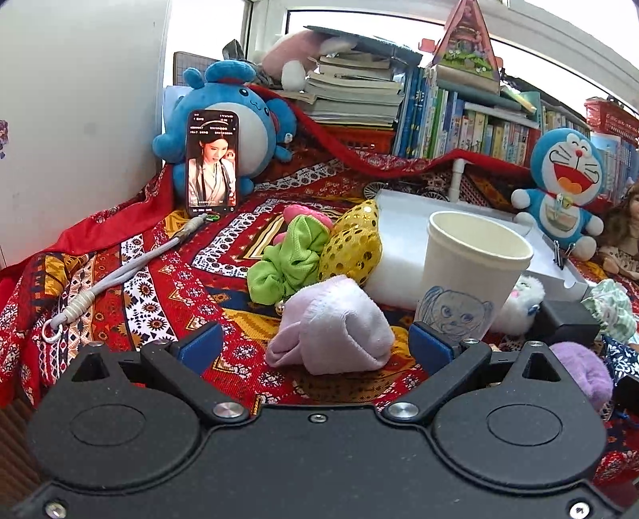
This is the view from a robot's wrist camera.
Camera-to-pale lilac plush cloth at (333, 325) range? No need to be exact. approximately 0.16 metres
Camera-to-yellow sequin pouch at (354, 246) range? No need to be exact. approximately 0.21 metres
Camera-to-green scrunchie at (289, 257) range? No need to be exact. approximately 0.22 metres
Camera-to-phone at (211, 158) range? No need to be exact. approximately 0.41 metres
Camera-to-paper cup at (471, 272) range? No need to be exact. approximately 0.16 metres
